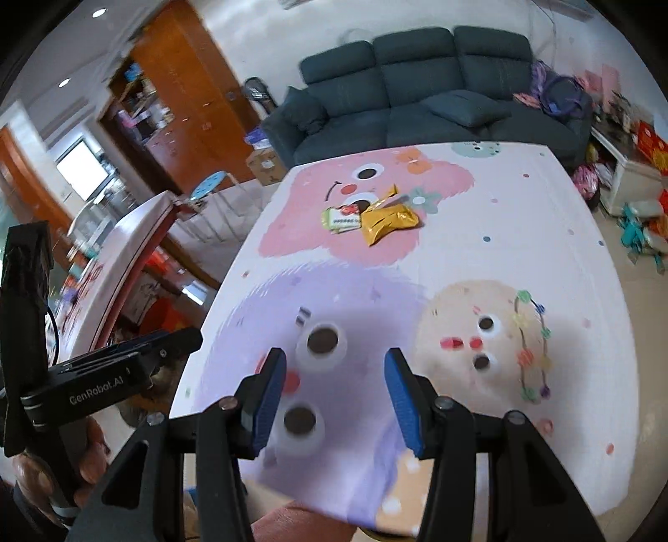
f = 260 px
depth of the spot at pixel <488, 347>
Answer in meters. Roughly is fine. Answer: Approximately 0.22 m.
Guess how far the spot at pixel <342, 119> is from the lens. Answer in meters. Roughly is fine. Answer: It's roughly 1.54 m from the lens.
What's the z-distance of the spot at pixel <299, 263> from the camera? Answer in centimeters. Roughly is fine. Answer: It's about 39 cm away.
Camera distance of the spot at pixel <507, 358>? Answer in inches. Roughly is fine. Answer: Roughly 8 in.
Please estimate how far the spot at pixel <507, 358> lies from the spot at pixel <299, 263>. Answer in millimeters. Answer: roughly 312 mm
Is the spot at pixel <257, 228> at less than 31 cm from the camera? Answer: no
